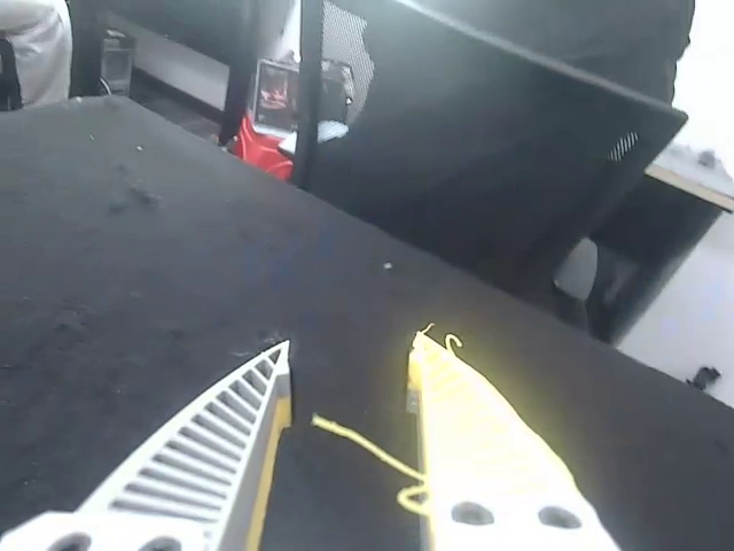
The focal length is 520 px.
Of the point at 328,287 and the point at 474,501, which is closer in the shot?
the point at 474,501

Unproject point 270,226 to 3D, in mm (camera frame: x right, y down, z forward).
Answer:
(-79, -39, 484)

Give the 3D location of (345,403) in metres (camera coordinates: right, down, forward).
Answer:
(-0.006, 0.084, 0.324)

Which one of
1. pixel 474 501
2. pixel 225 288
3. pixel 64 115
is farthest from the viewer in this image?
pixel 64 115

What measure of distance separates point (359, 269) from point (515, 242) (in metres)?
0.351

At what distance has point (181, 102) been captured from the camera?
234.2 cm

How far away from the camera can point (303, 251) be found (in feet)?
1.519

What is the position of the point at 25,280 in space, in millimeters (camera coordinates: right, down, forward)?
(-211, 8, 335)

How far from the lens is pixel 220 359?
0.323m

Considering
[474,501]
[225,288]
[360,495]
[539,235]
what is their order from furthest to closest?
[539,235] → [225,288] → [360,495] → [474,501]

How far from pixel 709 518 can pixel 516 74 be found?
45.5cm

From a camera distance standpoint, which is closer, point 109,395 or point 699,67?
point 109,395

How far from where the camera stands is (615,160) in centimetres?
60.9

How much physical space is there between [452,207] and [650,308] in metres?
1.461

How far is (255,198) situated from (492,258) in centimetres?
38.9

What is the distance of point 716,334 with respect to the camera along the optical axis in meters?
1.734

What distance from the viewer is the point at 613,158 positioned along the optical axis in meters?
0.614

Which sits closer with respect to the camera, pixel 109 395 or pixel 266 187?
pixel 109 395

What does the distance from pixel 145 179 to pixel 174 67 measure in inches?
80.24

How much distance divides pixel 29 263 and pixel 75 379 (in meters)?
0.111

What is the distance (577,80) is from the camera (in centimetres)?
56.9

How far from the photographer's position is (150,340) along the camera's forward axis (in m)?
0.322

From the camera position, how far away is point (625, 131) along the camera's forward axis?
1.919 feet
